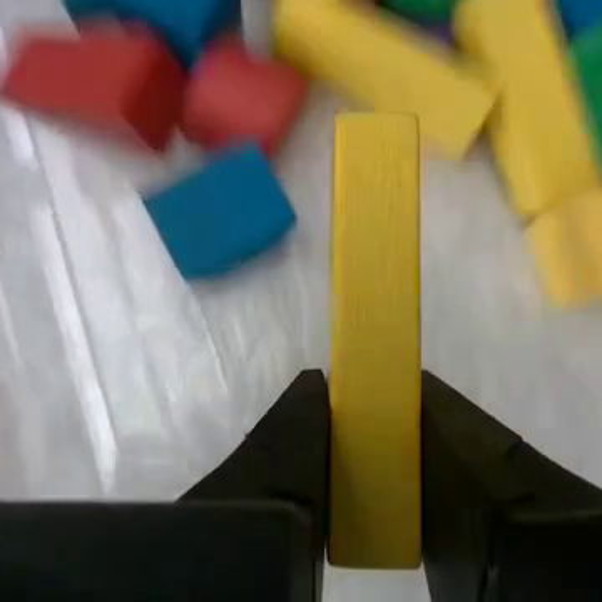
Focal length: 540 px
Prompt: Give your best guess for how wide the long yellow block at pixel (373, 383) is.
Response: 1.4 cm.

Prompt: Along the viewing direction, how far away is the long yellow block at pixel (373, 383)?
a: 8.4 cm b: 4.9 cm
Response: a: 8.4 cm

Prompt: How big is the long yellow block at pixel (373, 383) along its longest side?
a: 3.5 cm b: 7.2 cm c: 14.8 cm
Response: b: 7.2 cm

